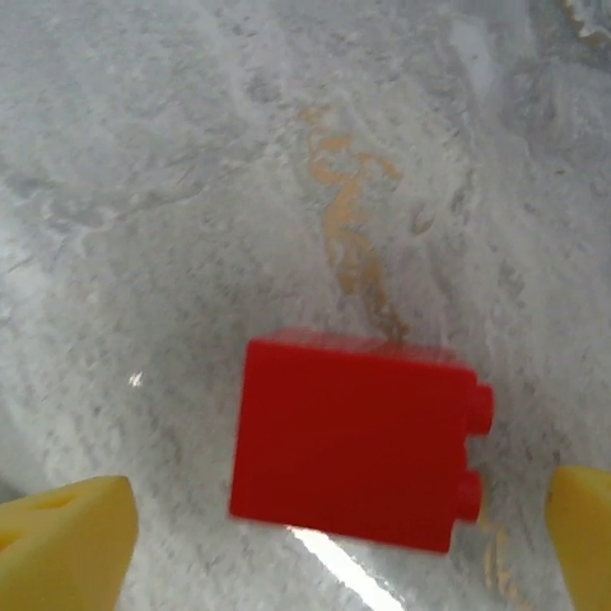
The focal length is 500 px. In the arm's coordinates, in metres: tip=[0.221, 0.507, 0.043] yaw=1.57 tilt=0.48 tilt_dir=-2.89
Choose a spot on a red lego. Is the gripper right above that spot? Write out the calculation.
Red lego: pixel (359, 439)
Where the gripper would land: (340, 494)
Error right in the image ≈ 0.005 m
Error up in the image ≈ 0.013 m
Image right, in the arm's axes = (cos(yaw), sin(yaw)) = (cos(1.57), sin(1.57)) = (0.001, 1.000)
Image up, in the arm's axes = (-sin(yaw), cos(yaw)) = (-1.000, 0.001)
Move = error right × image right + error up × image up = 0.005 × (0.001, 1.000) + 0.013 × (-1.000, 0.001) = (-0.013, 0.005) m
Target = tip + move = (0.221, 0.507) + (-0.013, 0.005) = (0.208, 0.512) m
Distance to move = √((-0.013)² + 0.005²) = 0.014 m
Lined up (within 0.02 m)? 0.014 < 0.02, so yes
